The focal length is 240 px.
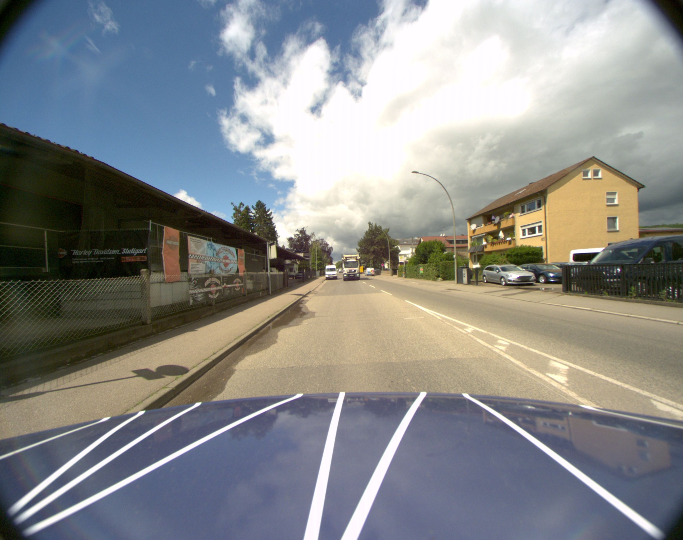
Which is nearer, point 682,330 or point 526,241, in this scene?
point 682,330

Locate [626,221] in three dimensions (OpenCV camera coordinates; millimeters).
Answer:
(29964, -5437, 25308)

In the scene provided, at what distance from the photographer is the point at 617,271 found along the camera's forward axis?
9.32m

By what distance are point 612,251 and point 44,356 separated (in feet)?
63.7

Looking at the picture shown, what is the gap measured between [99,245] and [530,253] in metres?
32.0

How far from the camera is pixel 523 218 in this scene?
28422 mm

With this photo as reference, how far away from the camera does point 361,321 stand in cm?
774

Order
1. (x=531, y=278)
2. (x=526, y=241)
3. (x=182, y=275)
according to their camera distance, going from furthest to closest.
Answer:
(x=526, y=241)
(x=531, y=278)
(x=182, y=275)

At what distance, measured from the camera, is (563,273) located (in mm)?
10877

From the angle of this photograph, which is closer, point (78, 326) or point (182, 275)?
point (78, 326)

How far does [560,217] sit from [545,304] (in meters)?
21.9

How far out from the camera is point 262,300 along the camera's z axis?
1332 cm

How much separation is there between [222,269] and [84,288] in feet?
15.5

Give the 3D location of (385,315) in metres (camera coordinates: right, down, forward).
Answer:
(1.53, 1.53, 8.60)

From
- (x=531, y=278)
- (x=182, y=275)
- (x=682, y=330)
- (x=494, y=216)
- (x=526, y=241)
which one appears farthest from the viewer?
(x=494, y=216)

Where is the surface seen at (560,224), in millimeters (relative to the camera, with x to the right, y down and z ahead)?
(22697, -5018, 25054)

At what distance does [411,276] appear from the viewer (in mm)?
33753

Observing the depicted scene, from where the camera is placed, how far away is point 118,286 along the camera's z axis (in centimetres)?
685

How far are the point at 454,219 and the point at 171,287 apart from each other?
2055 cm

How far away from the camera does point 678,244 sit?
32.1 ft

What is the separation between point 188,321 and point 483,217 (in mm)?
39888

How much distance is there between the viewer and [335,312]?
966 centimetres
